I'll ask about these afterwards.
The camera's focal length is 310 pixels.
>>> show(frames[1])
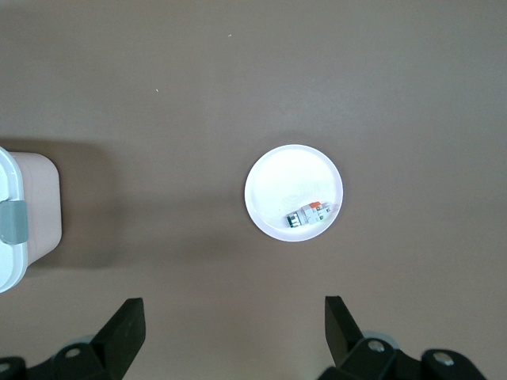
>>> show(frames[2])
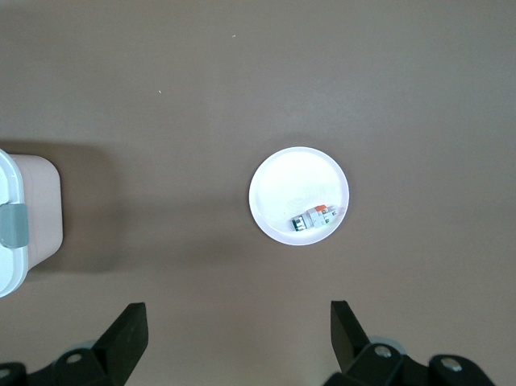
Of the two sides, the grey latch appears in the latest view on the left.
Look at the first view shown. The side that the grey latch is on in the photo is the left.
